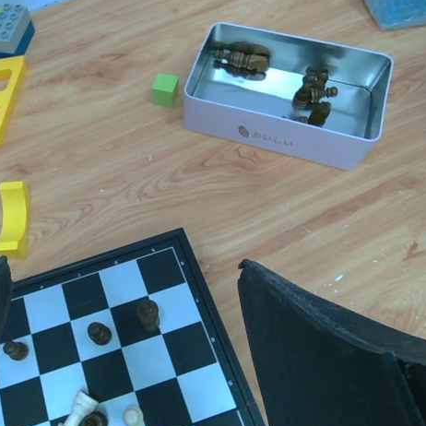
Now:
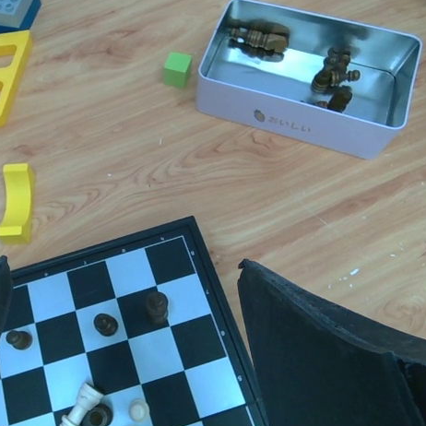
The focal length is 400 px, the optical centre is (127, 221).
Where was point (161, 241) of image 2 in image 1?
[152, 252]
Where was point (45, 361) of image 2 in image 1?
[41, 371]
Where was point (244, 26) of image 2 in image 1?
[227, 48]
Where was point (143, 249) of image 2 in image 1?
[135, 260]
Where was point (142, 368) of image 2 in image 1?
[135, 375]
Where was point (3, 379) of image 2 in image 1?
[0, 389]
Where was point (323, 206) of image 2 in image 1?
[307, 215]
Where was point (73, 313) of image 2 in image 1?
[68, 323]
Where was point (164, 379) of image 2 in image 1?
[157, 386]
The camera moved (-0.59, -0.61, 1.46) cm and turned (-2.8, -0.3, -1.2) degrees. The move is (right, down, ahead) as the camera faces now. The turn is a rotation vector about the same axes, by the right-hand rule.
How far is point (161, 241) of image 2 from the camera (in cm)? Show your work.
In image 1: (152, 252)
Lens distortion: small
Without the rotation = (152, 252) rotated by (2.8, 0.3, 1.2) degrees = (154, 233)
Parallax in y = 233 - 241 = -8 px, too small to triangulate
Depth by eye: about 35.2 cm
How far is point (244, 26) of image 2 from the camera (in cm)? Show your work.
In image 1: (227, 48)
Lens distortion: small
Without the rotation = (227, 48) rotated by (2.8, 0.3, 1.2) degrees = (235, 26)
Parallax in x = 235 - 244 = -9 px, too small to triangulate
Depth by eye: about 43.8 cm
